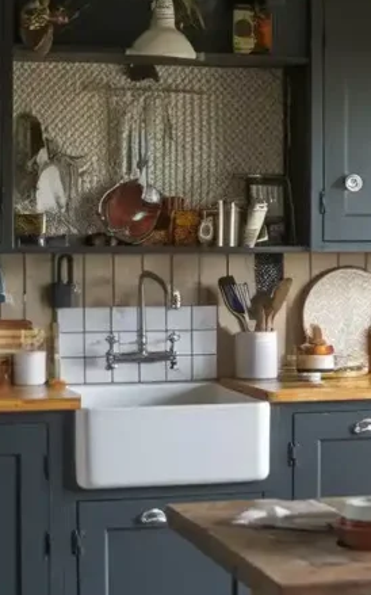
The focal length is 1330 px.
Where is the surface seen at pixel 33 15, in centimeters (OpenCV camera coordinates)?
(-49, -90, 429)

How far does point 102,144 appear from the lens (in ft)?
15.2

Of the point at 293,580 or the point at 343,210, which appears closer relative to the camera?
the point at 293,580

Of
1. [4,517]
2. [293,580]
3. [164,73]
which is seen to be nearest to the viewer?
[293,580]

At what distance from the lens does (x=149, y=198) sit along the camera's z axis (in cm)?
458

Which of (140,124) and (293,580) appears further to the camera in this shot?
(140,124)

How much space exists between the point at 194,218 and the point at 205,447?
0.92m

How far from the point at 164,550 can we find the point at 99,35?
1.70m

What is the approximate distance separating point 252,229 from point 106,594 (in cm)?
133

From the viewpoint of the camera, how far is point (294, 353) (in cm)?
479

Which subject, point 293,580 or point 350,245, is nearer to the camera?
point 293,580

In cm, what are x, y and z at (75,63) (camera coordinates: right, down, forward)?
(-38, -80, 457)

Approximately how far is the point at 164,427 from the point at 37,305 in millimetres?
830

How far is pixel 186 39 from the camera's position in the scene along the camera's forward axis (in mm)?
4184

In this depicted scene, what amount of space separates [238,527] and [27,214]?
6.77ft

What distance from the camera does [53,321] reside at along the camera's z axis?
4.56 m

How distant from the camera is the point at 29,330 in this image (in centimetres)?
444

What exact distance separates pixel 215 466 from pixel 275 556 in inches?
65.1

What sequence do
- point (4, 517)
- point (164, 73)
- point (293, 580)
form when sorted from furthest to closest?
point (164, 73) > point (4, 517) > point (293, 580)

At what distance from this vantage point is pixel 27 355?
170 inches

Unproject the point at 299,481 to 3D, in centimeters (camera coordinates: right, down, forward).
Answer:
(36, 59, 420)

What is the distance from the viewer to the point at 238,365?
461 centimetres

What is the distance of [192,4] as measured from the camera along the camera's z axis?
450cm
